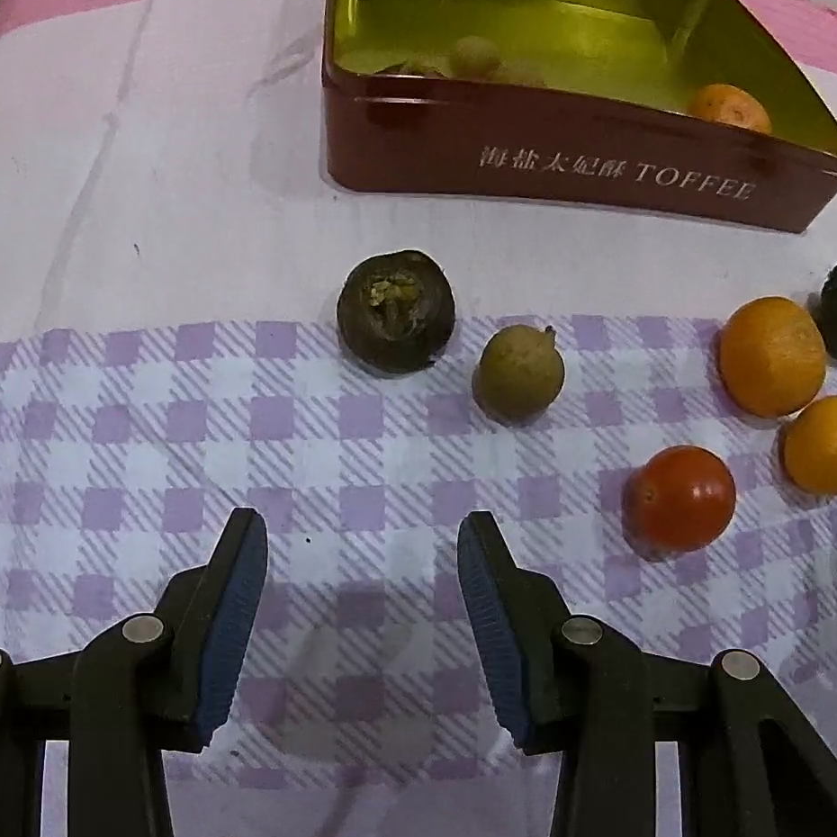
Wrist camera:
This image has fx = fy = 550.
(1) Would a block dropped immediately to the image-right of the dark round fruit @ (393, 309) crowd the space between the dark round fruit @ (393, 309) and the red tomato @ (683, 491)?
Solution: Yes.
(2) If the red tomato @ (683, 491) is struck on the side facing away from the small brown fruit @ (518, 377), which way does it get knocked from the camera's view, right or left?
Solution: Left.
